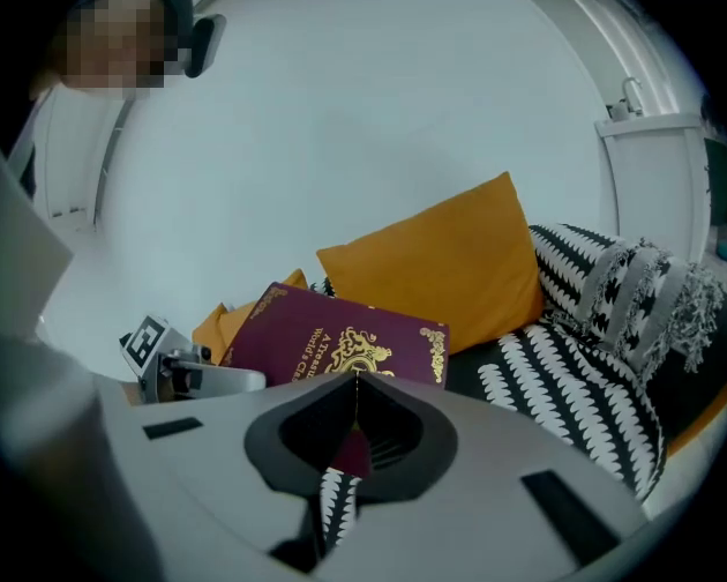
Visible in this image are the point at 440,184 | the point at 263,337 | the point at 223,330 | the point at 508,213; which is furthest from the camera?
the point at 223,330

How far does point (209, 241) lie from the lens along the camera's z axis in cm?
64.0

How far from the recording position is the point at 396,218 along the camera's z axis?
0.527 m

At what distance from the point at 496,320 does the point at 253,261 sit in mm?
850

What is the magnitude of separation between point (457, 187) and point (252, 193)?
727mm

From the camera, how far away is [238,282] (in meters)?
0.706

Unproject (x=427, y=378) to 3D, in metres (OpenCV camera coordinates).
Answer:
(0.061, 0.082, 0.150)

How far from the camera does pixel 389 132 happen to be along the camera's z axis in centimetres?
41.7

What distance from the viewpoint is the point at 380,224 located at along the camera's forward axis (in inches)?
21.32

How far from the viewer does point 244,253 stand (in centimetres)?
64.3

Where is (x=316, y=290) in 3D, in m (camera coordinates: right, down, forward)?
(-0.164, -0.002, 0.595)

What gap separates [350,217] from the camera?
54.4 centimetres

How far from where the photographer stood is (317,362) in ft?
0.504

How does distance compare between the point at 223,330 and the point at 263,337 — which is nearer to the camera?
the point at 263,337

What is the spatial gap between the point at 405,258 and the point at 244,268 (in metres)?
0.692

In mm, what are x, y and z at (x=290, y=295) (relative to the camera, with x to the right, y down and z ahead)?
(-88, 5, 199)

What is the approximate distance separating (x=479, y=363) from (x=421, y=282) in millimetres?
228

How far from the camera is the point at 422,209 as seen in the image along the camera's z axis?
504 millimetres

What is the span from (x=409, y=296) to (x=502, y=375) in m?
0.259

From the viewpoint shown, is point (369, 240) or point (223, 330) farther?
point (223, 330)

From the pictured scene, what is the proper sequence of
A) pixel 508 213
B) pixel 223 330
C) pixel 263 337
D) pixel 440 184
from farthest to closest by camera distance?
pixel 223 330
pixel 440 184
pixel 508 213
pixel 263 337

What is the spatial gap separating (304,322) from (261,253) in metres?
0.606

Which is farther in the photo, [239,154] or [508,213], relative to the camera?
[239,154]
